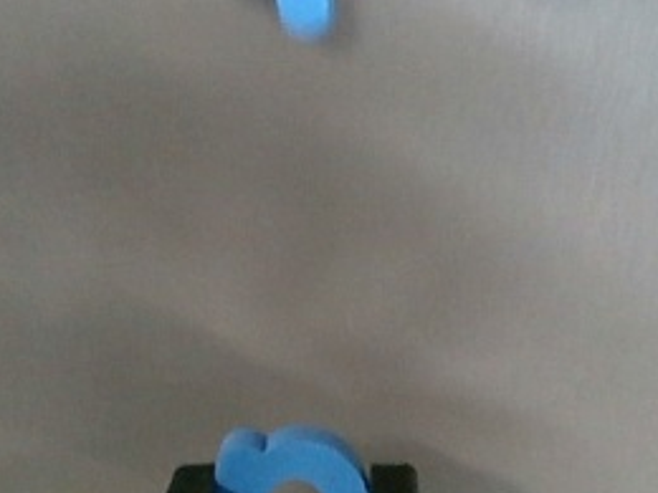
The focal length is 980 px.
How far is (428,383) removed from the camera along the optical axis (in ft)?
0.59

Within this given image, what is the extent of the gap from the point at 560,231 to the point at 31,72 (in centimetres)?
9.9

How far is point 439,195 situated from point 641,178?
0.116ft

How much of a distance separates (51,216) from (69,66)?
2.7 cm

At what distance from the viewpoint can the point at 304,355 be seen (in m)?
0.18

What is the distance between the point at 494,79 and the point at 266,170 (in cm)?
4.3

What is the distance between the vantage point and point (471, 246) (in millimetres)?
175

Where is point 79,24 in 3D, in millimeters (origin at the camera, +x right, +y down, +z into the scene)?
(-44, -40, 173)

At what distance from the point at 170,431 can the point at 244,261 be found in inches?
1.40

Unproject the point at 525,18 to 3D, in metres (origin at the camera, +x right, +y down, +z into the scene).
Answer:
(0.034, -0.039, 0.165)

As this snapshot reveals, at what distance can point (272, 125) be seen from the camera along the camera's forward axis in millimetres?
173

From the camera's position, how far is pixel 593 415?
17.9 cm

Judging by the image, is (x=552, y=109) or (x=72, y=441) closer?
(x=552, y=109)

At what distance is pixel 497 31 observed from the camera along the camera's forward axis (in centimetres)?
16.6

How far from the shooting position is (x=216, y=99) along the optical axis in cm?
17.3

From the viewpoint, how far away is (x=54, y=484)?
191mm

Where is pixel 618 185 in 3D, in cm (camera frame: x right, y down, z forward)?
(5.1, -1.1, 17.0)

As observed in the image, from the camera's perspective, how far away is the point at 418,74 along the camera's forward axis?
6.66 inches

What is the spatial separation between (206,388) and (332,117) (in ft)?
0.18
